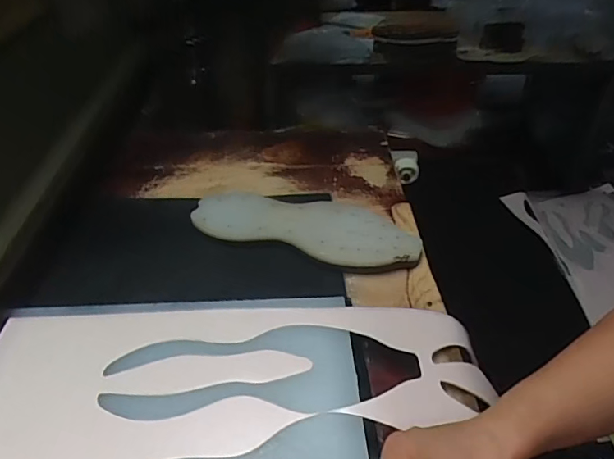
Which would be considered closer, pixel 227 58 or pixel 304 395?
pixel 304 395

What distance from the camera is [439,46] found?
1464mm

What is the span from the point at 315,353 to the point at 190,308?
142 mm

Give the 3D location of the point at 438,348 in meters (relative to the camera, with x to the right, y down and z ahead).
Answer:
(0.128, 0.116, 0.445)

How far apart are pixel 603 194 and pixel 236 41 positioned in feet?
4.21

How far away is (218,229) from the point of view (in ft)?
1.92

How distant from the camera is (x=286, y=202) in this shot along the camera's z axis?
611mm

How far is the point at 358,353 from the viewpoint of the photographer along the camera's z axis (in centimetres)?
48.8

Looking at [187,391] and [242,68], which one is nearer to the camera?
[187,391]

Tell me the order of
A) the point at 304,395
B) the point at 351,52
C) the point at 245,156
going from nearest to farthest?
the point at 304,395 < the point at 245,156 < the point at 351,52

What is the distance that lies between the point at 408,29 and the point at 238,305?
1199 millimetres

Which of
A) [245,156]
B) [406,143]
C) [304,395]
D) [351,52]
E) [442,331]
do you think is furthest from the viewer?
[406,143]

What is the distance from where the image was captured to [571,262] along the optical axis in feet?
4.27

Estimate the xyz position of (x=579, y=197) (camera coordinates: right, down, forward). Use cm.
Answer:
(91.8, -10.9, 154.6)

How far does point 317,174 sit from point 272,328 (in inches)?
12.18

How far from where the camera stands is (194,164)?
0.72m

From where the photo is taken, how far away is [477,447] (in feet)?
0.94

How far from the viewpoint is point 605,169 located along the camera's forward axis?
1586 millimetres

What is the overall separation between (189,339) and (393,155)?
0.47 m

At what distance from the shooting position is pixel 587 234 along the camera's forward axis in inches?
54.67

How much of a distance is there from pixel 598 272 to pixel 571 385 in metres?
1.16

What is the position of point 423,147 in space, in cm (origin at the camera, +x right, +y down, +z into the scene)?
(44.8, -31.6, 175.7)

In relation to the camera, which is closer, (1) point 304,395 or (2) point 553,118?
(1) point 304,395
